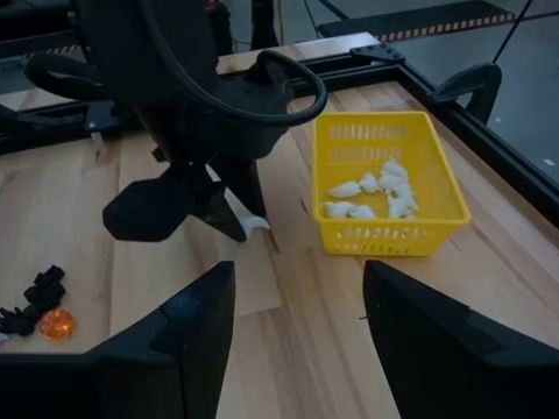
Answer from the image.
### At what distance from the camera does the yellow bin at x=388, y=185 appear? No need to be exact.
Depth: 15 inches.

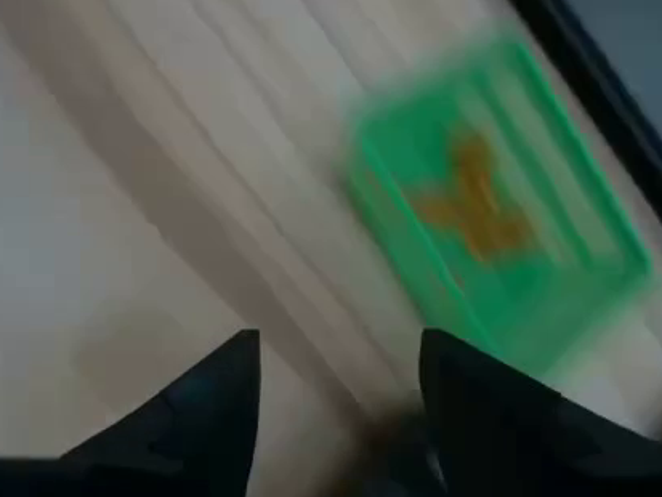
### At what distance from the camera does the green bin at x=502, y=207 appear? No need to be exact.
Depth: 12 inches.

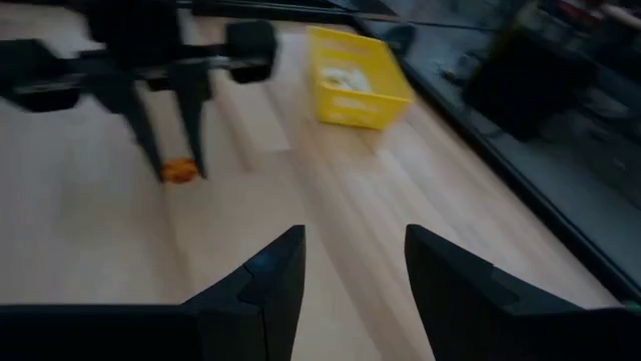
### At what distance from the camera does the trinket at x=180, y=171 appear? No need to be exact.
Depth: 9 inches.

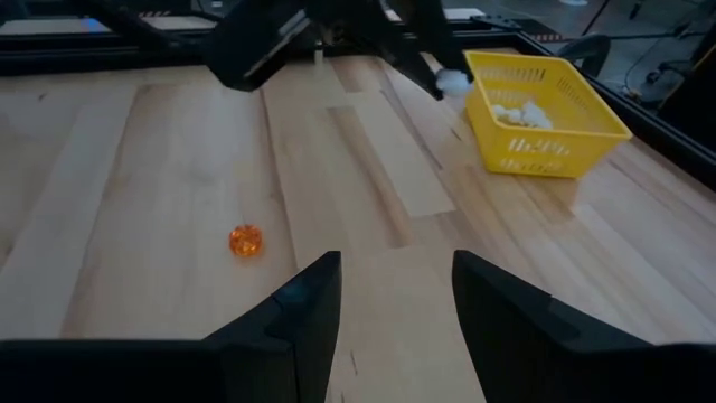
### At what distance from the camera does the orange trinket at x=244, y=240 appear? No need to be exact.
Depth: 10 inches.

